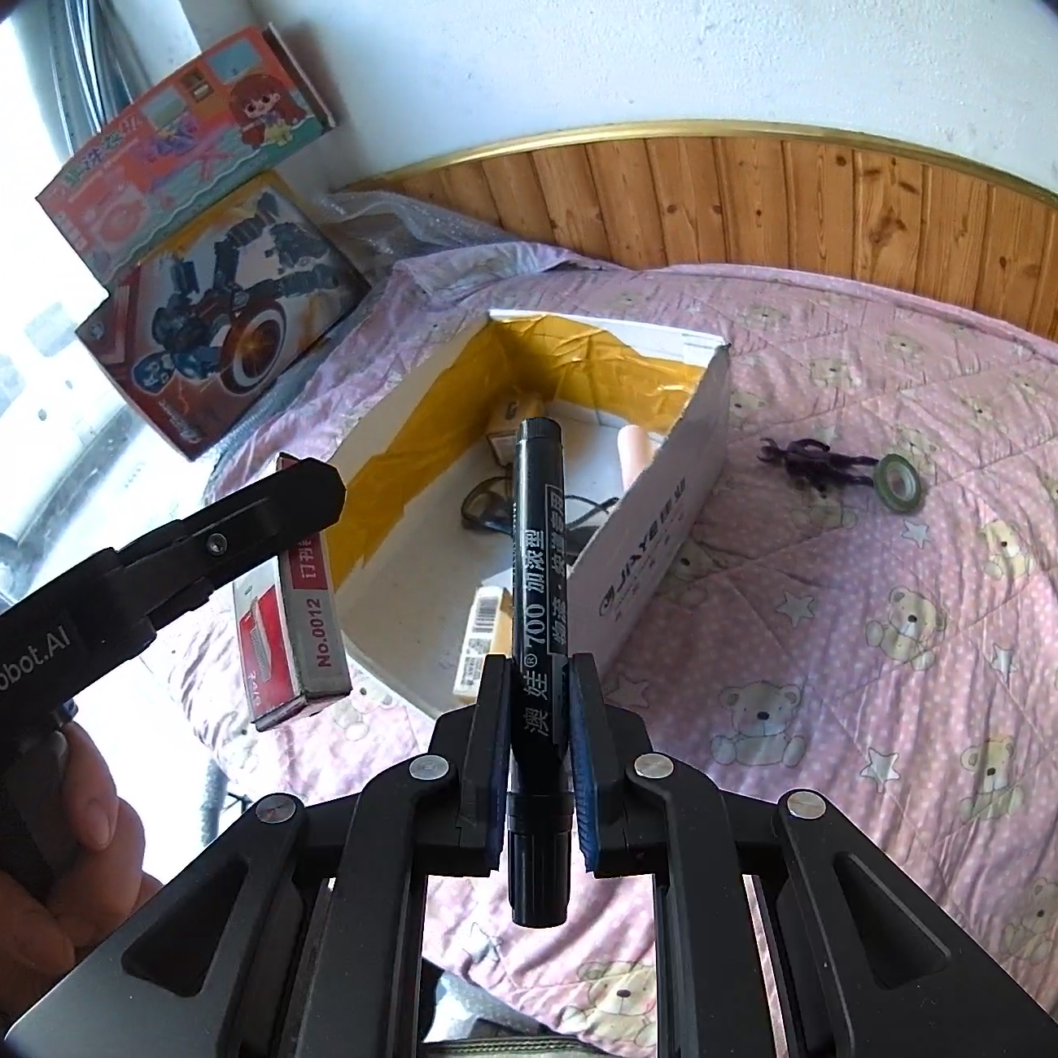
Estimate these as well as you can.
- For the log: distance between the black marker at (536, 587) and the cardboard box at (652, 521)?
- 0.177 metres.
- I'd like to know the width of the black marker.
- 0.013 metres.
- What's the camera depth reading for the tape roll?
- 0.323 metres.
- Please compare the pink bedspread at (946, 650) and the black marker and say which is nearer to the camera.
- The black marker.
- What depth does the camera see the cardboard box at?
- 0.284 metres.
